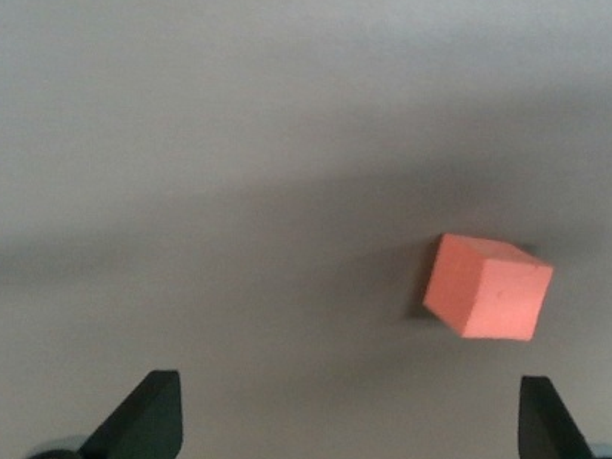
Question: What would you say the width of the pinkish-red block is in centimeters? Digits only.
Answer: 8.3

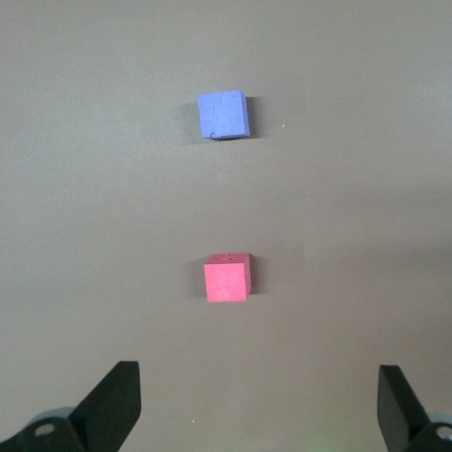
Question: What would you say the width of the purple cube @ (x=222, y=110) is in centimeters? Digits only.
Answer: 6.4

